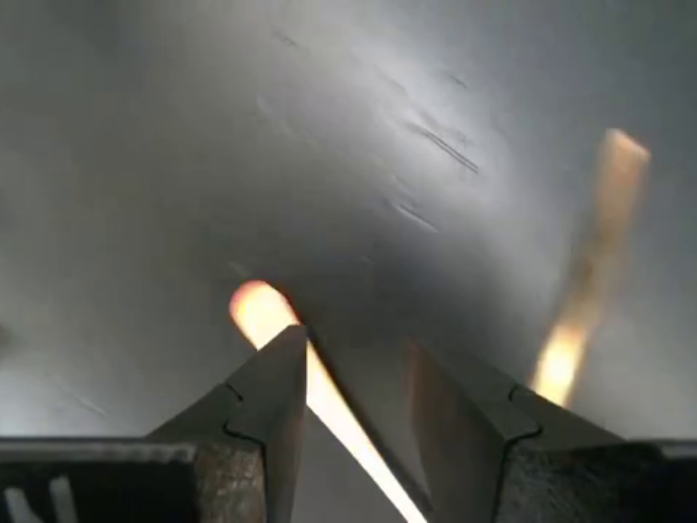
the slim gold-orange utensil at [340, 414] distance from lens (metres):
0.173
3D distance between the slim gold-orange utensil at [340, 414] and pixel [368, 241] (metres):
0.064
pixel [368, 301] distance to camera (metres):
0.170
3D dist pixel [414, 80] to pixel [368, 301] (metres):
0.079
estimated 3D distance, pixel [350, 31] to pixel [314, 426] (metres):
0.144
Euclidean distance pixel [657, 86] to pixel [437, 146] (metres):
0.071
